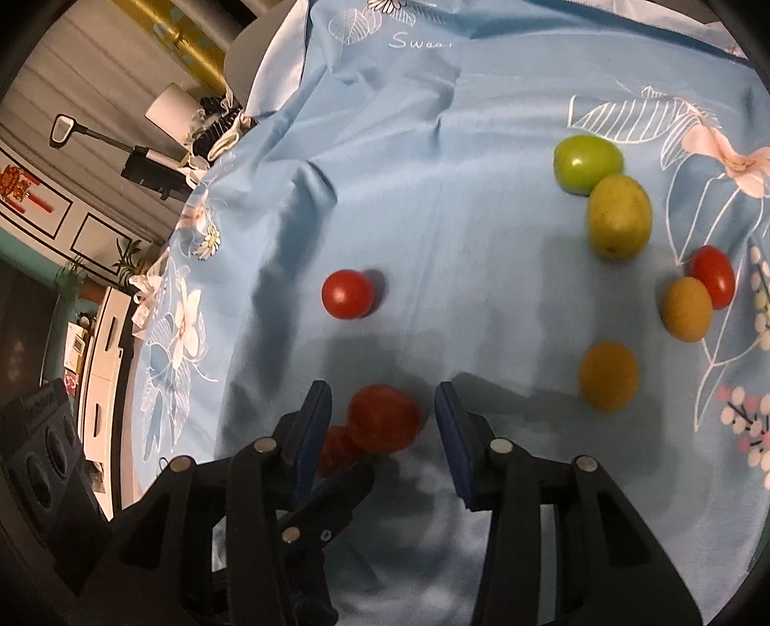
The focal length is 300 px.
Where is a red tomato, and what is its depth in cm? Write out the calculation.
Location: (346, 292)
Edge pixels: (321, 294), (374, 294)
Span in pixels = 374 - 321 = 53 px
Actual span ≈ 2.8 cm
Depth = focal length * actual span / span in pixels = 300 * 2.8 / 53 = 15.8 cm
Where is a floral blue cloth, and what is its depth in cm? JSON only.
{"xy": [404, 159], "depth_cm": 17.7}
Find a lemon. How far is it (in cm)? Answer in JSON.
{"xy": [608, 374], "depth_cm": 8.0}
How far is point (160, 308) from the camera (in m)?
0.312
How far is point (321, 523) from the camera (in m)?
0.084
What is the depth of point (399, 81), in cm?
19.4
